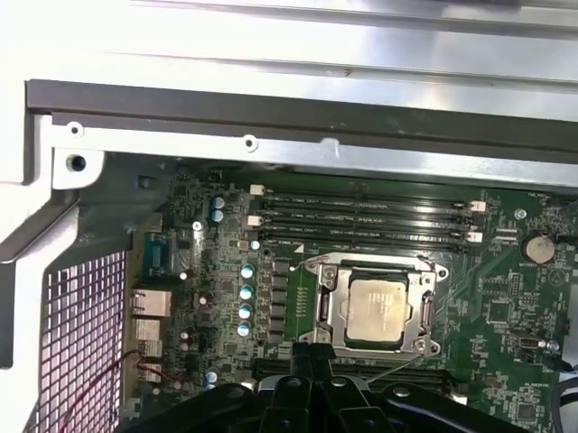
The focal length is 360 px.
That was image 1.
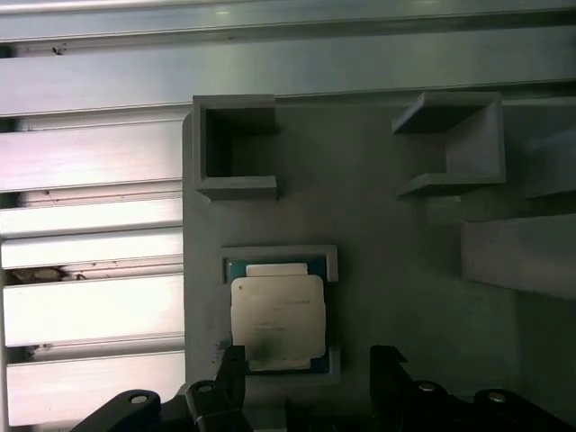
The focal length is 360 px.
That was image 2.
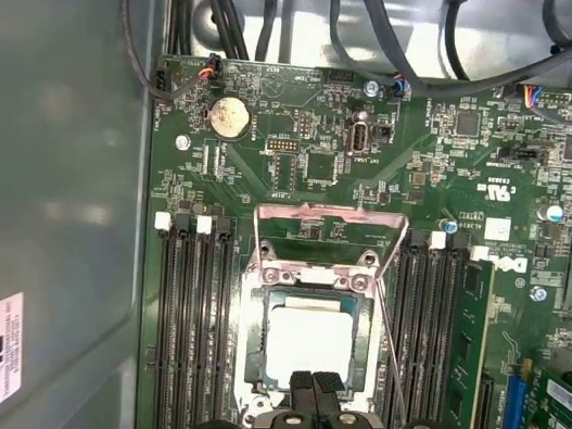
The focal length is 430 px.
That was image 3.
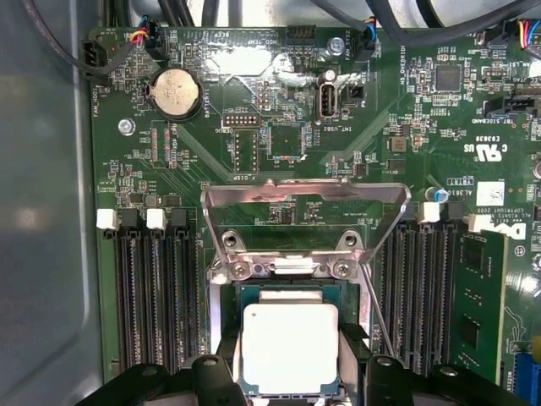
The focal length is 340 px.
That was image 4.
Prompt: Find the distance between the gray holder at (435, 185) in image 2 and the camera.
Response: approximately 0.150m

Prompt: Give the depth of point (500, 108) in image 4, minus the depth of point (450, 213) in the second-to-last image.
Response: -0.081m

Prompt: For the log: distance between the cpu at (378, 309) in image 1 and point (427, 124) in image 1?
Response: approximately 0.176m

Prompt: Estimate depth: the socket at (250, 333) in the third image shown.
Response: approximately 0.230m

